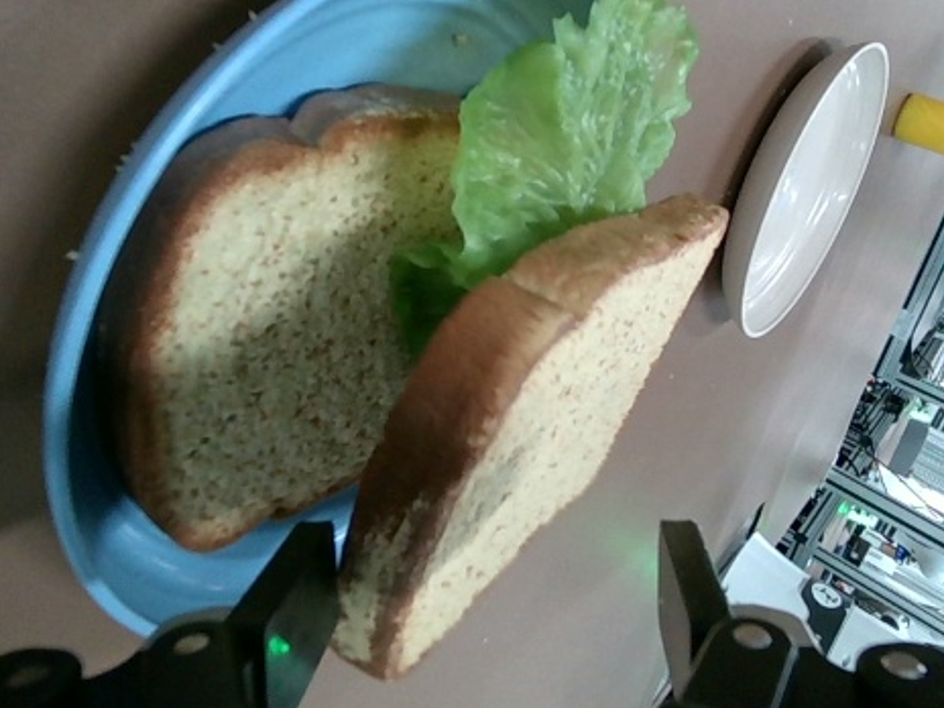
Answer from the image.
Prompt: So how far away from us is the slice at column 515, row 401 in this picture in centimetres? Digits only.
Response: 15.3

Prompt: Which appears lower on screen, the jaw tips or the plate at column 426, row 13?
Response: the jaw tips

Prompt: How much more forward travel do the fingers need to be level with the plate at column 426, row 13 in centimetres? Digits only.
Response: 4.1

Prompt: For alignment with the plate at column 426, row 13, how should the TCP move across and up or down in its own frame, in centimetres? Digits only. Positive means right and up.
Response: [-2.0, 11.9]

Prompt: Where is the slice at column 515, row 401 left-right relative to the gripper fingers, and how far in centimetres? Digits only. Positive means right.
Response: 0.4

